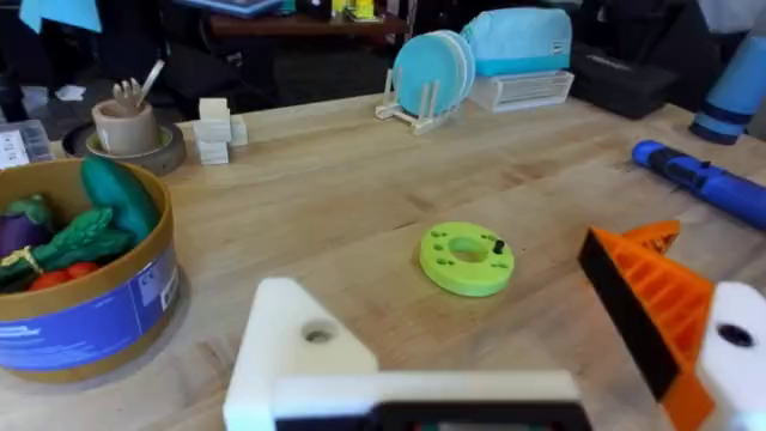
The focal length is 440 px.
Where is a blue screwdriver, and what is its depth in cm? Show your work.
Location: (706, 180)
Endpoints: (695, 195), (711, 164)
Size in pixels = √((711 − 695)² + (195 − 164)²) = 35 px
True size ≈ 4.5 cm
Distance from the camera = focal length × true size / size in pixels = 440 × 4.5 / 35 = 56.6 cm
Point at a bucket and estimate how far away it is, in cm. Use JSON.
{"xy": [89, 317], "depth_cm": 26.3}
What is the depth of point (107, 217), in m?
0.29
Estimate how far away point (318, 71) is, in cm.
333.5
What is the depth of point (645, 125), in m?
0.79
